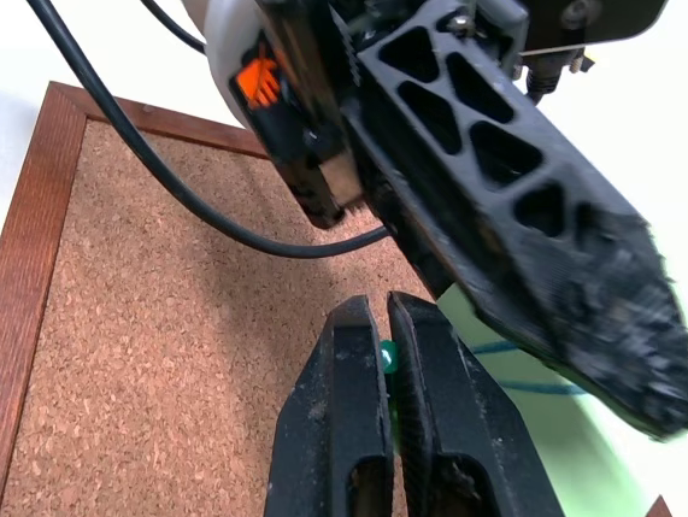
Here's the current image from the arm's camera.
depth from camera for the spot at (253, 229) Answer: 8.2 inches
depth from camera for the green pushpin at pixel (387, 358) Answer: 3.1 inches
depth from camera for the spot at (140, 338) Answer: 6.2 inches
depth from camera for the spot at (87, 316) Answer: 6.0 inches
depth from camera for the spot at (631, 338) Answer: 2.6 inches
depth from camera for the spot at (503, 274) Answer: 2.9 inches
